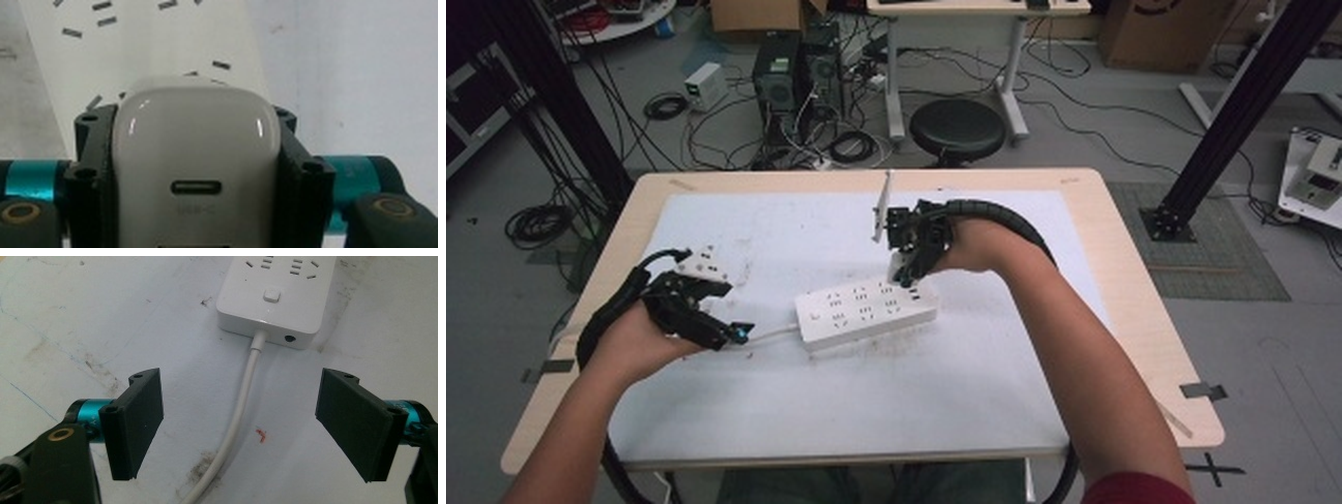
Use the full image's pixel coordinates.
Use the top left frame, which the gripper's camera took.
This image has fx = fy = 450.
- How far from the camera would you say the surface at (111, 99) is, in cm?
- 17.3 centimetres
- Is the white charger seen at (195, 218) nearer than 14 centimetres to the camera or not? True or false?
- true
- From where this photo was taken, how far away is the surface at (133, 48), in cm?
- 17.6 centimetres
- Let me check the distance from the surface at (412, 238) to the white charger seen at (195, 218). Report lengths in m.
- 0.040 metres
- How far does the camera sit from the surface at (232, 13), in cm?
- 18.8 centimetres
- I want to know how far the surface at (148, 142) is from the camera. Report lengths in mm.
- 90 millimetres
